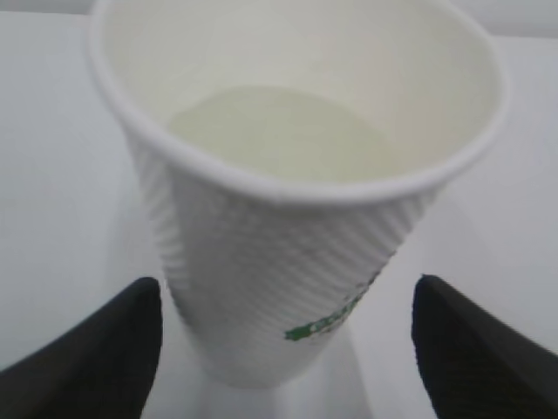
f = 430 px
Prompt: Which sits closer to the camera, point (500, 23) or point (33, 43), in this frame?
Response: Point (33, 43) is closer.

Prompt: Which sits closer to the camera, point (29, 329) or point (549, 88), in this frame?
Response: Point (29, 329) is closer.

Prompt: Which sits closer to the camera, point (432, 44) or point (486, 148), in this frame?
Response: Point (432, 44) is closer.

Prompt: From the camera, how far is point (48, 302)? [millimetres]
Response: Point (48, 302) sits about 151 millimetres away.

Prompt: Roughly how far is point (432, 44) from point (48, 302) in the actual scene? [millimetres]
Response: roughly 148 millimetres

